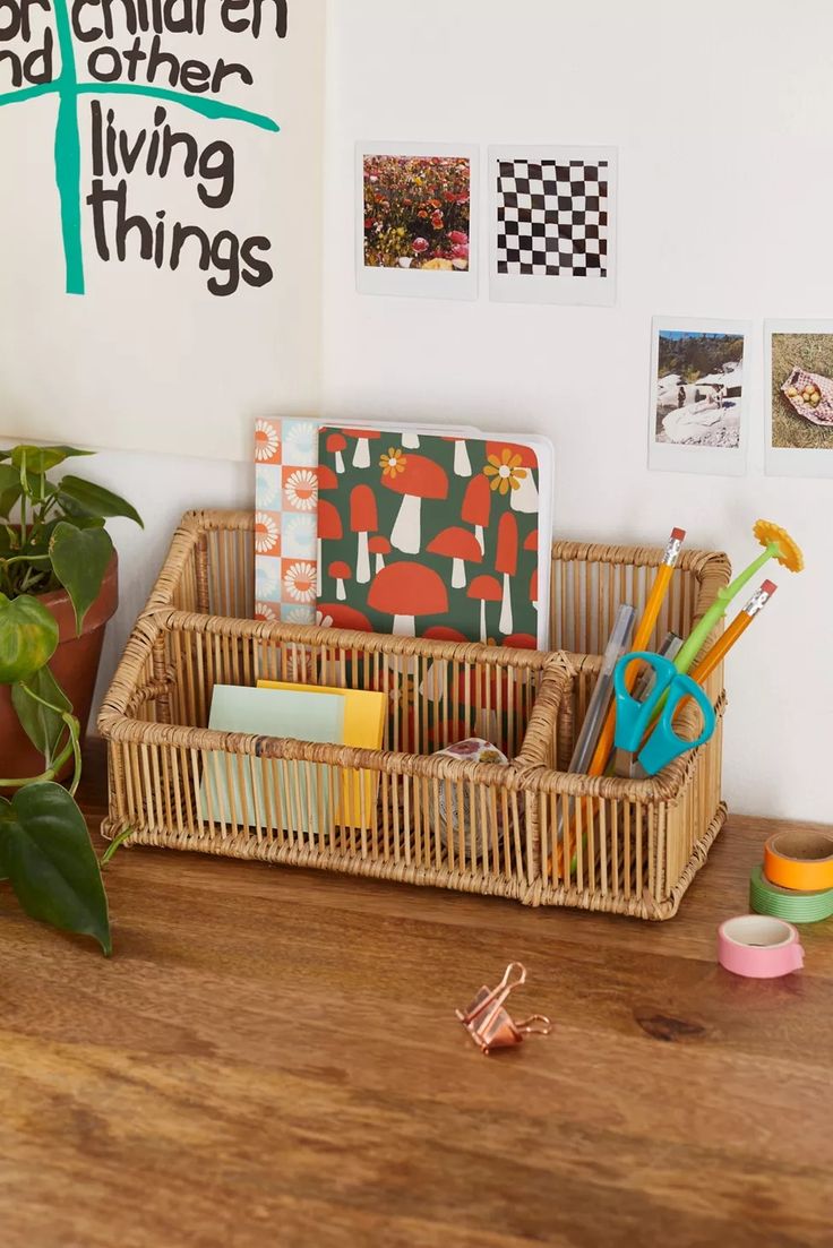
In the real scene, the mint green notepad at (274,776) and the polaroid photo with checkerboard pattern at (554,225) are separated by 1.2 feet, point to point.
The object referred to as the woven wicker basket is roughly 1.2 feet long.
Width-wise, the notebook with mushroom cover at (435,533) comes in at 0.5 feet.
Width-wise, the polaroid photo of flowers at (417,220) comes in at 0.3 feet.
